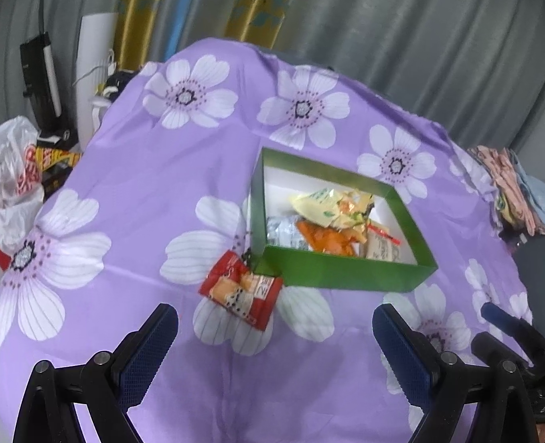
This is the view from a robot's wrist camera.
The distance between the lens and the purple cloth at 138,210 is 29 cm.
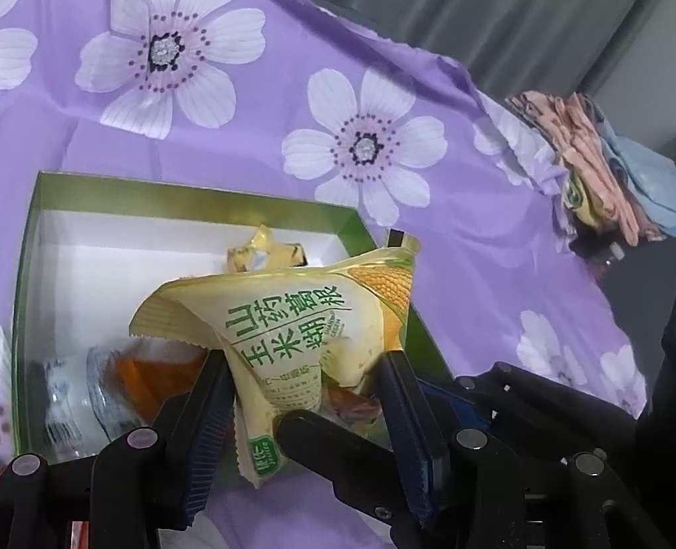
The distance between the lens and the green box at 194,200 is 28 cm.
